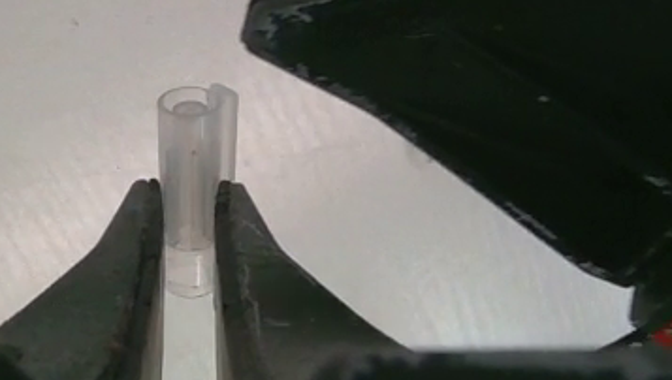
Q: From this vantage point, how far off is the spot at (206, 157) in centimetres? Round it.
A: Roughly 14cm
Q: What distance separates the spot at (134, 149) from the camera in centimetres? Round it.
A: Roughly 23cm
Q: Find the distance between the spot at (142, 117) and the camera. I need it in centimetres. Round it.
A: Roughly 23cm
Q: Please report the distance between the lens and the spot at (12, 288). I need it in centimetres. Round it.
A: Roughly 24cm
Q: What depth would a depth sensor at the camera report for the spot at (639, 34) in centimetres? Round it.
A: Roughly 13cm
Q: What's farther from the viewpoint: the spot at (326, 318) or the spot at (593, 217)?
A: The spot at (593, 217)
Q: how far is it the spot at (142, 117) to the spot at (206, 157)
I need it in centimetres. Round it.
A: Roughly 10cm
